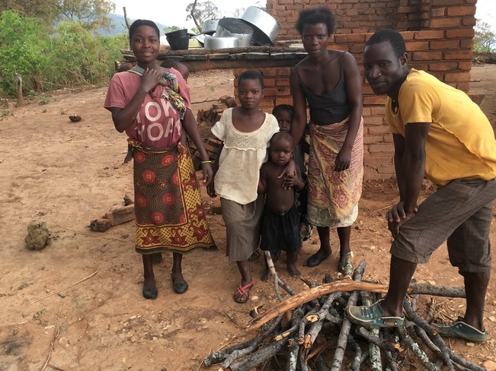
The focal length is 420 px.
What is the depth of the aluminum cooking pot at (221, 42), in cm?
461.3
